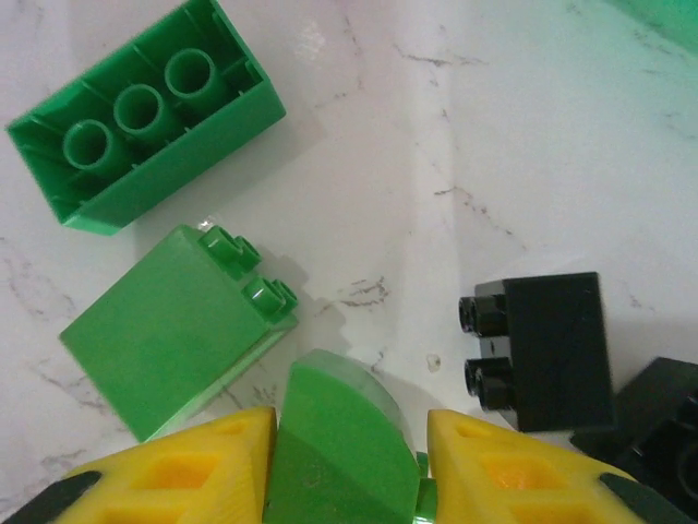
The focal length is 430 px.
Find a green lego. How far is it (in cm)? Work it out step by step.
Location: (192, 316)
Edges: (102, 393), (259, 257)
Span in pixels = sqrt((259 - 102)^2 + (393 - 257)^2) = 208 px
Real span: about 4.8 cm
Distance from the camera = focal length * real span / span in pixels = 430 * 4.8 / 208 = 9.9 cm
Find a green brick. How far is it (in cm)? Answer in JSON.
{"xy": [345, 466], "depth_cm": 8.1}
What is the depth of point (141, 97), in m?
0.110
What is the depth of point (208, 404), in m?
0.123
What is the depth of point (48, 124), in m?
0.113
